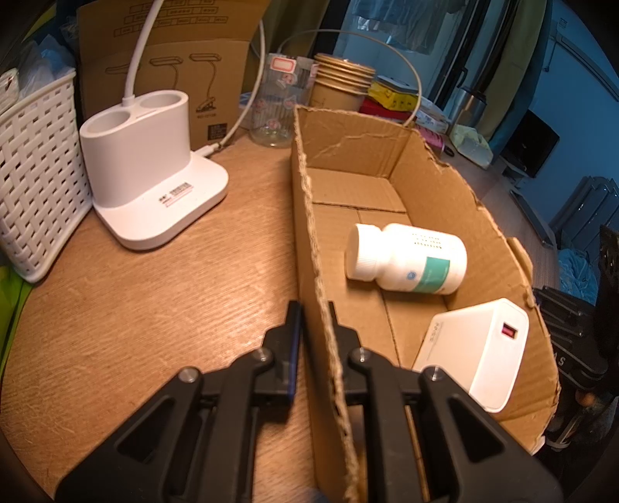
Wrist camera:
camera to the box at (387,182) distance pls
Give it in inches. 9.4
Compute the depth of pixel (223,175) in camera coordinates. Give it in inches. 6.9
